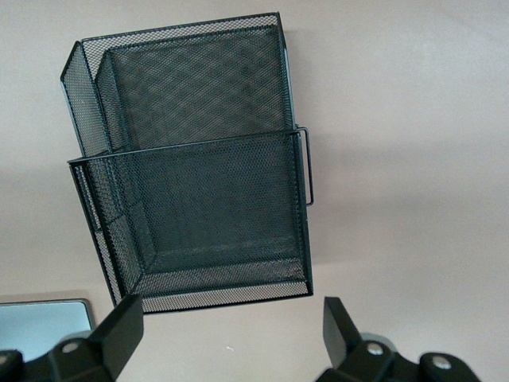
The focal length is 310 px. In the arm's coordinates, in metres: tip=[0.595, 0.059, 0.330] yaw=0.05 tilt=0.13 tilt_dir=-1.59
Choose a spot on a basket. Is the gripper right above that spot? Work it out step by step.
Basket: at (189, 179)
Where the gripper would land: (249, 179)
Error right in the picture ~ -0.092 m
Error up in the picture ~ 0.002 m
Picture right, in the arm's axes = (cos(yaw), sin(yaw)) = (cos(0.05), sin(0.05)) = (0.999, 0.050)
Picture up, in the arm's axes = (-sin(yaw), cos(yaw)) = (-0.050, 0.999)
Move = error right * picture right + error up * picture up = -0.092 * (0.999, 0.050) + 0.002 * (-0.050, 0.999) = (-0.092, -0.003) m
Goal = tip + move = (0.595, 0.059) + (-0.092, -0.003) = (0.503, 0.056) m
Length of the move = sqrt((-0.092)**2 + (-0.003)**2) = 0.092 m
Lined up (within 0.02 m)? 0.092 >= 0.02, so no
